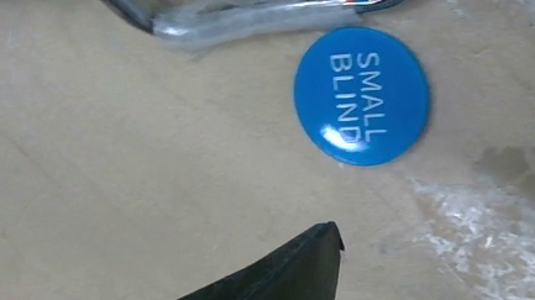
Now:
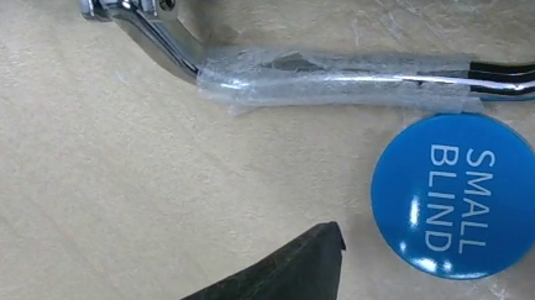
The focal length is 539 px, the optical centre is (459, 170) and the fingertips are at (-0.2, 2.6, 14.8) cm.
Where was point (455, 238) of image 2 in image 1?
[362, 129]
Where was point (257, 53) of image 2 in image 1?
[194, 5]
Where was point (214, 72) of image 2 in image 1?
[164, 23]
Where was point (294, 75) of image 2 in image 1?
[220, 16]
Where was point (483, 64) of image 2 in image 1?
out of view
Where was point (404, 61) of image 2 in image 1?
out of view
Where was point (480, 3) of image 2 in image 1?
out of view
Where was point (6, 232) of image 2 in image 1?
[49, 184]
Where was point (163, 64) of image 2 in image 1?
[129, 23]
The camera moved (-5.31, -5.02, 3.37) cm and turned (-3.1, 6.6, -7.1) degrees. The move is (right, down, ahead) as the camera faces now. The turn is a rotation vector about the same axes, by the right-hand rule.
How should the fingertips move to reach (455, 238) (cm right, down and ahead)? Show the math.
Same point in image 1: (362, 129)
Lens distortion: small
Without the rotation = (362, 129) rotated by (3.1, -6.6, 7.1) degrees = (303, 82)
Parallax in y = 82 - 238 = -156 px
Pixels from centre = 82 - 170 = -88 px
Depth = (focal length * move down - pixels from centre * move ahead) / parallax = (539 * (-5.02) - (-88) * 3.37) / (-156) = (-2705.78 - (-296.56)) / (-156) = -2409.22 / (-156) = 15.4 cm
Right of the camera = (x - centre x) * depth / focal length = (455 - 459) * 15.4 / 539 = -0.1 cm
Down from the camera = (y - centre y) * depth / focal length = (238 - 170) * 15.4 / 539 = 1.9 cm
Offset = (right, down, depth) - fingertips = (-0.1, 1.9, 15.4) - (-0.2, 2.6, 14.8) = (0.1, -0.7, 0.6) cm
Would the fingertips close on that exact spot? maybe
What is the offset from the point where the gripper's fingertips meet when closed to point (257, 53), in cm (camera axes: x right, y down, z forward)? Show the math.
Same point in image 1: (194, 5)
Lens distortion: small
Without the rotation = (194, 5) rotated by (3.1, -6.6, 7.1) degrees = (132, -78)
Parallax in y = -78 - 53 = -131 px
Pixels from centre = -78 - 170 = -248 px
Depth = (focal length * move down - pixels from centre * move ahead) / parallax = (539 * (-5.02) - (-248) * 3.37) / (-131) = (-2705.78 - (-835.76)) / (-131) = -1870.02 / (-131) = 14.3 cm
Right of the camera = (x - centre x) * depth / focal length = (257 - 459) * 14.3 / 539 = -5.4 cm
Down from the camera = (y - centre y) * depth / focal length = (53 - 170) * 14.3 / 539 = -3.1 cm
Offset = (right, down, depth) - fingertips = (-5.4, -3.1, 14.3) - (-0.2, 2.6, 14.8) = (-5.2, -5.7, -0.5) cm
Would the fingertips close on that exact spot? no
